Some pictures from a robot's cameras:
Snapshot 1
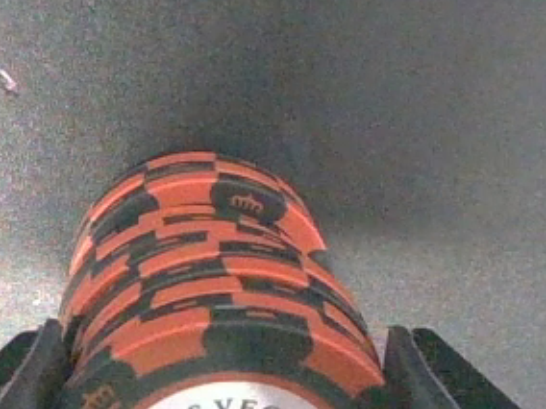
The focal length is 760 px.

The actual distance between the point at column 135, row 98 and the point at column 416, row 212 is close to 4.8 cm.
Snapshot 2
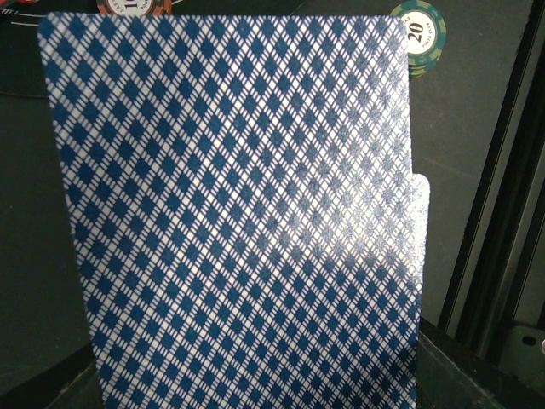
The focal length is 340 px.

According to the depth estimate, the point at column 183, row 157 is 6.3 cm from the camera.
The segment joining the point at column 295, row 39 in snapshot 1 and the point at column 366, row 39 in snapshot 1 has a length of 1.0 cm.
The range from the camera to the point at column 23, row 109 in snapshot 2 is 21.6 cm.
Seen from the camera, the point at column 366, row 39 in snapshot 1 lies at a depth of 10.9 cm.
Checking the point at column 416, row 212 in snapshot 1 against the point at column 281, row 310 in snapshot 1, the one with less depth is the point at column 281, row 310 in snapshot 1.
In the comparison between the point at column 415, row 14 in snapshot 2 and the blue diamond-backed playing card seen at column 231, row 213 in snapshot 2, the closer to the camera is the blue diamond-backed playing card seen at column 231, row 213 in snapshot 2.
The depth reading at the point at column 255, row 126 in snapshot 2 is 6.4 cm.
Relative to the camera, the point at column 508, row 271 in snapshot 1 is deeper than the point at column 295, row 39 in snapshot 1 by 2.4 cm.
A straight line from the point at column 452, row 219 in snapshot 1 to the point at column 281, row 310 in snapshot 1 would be 5.3 cm long.
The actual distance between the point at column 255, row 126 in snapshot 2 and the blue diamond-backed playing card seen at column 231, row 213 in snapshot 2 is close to 1.7 cm.
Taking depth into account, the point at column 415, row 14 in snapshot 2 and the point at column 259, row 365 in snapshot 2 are 22.7 cm apart.
